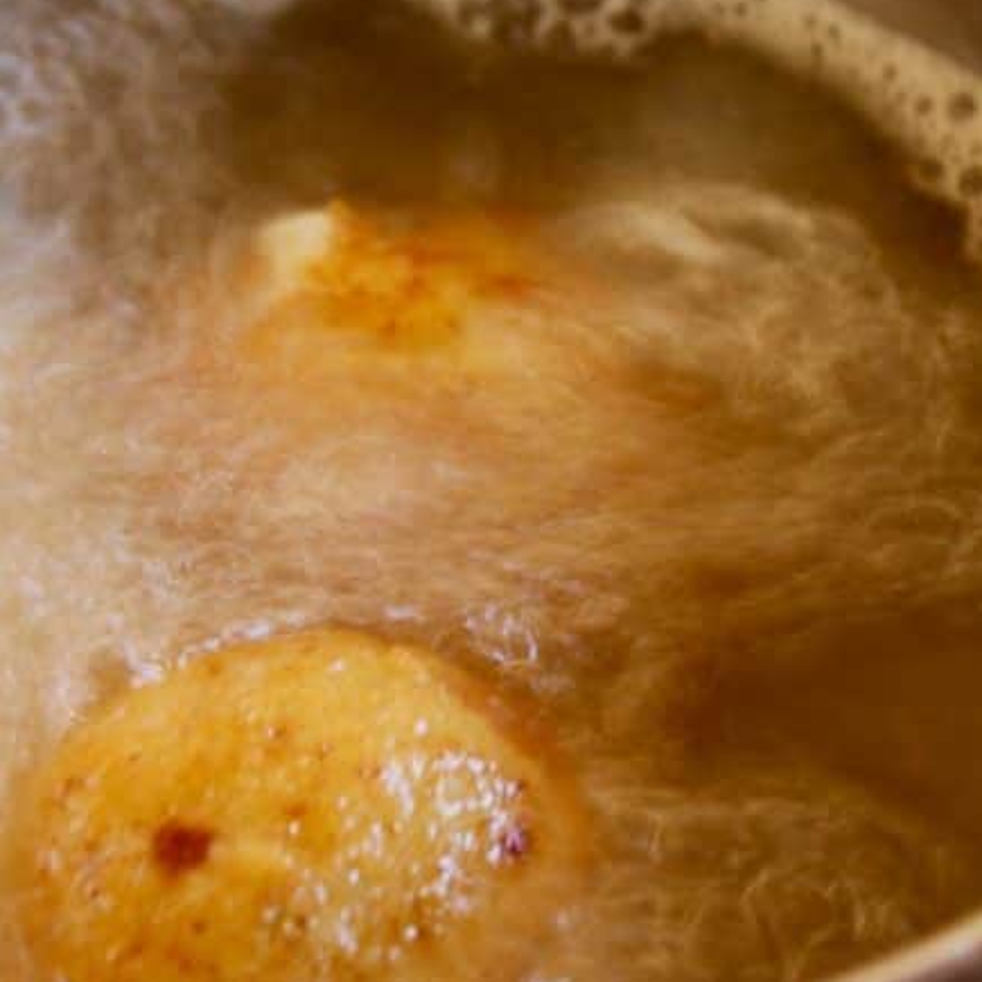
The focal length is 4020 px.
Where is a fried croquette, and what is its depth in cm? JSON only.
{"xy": [290, 865], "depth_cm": 32.0}
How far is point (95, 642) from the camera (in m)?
0.36
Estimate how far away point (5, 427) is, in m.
0.39
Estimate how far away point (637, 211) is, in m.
0.41
